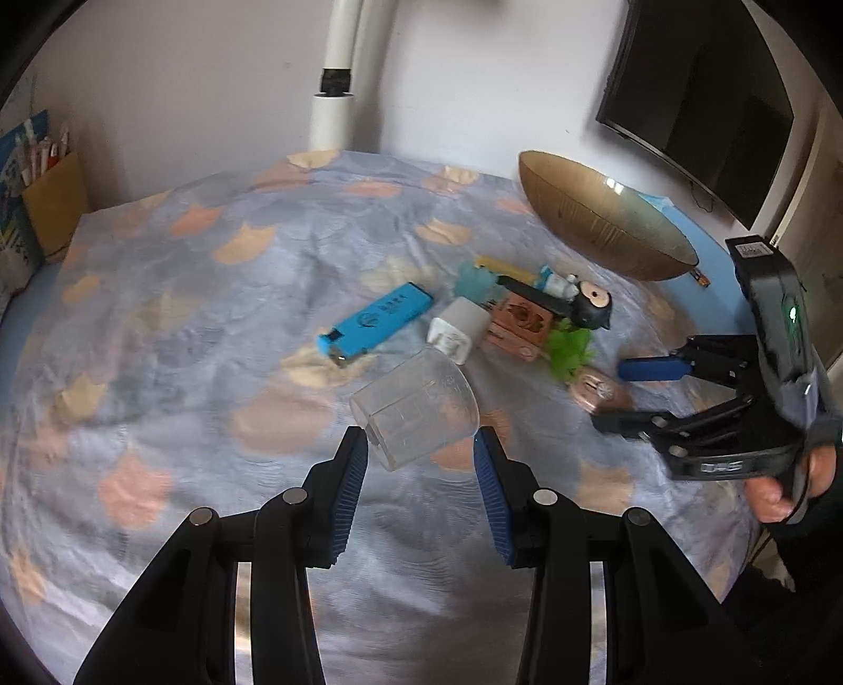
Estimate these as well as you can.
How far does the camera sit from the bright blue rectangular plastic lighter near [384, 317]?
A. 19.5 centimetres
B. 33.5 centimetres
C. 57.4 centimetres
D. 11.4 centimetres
A. 19.5 centimetres
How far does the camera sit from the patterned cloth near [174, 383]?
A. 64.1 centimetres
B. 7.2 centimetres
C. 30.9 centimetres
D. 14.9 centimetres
D. 14.9 centimetres
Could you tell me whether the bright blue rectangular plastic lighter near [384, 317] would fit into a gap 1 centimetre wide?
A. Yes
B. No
B. No
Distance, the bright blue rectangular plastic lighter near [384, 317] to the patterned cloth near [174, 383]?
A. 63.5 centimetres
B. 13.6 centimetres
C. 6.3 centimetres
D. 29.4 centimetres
B. 13.6 centimetres
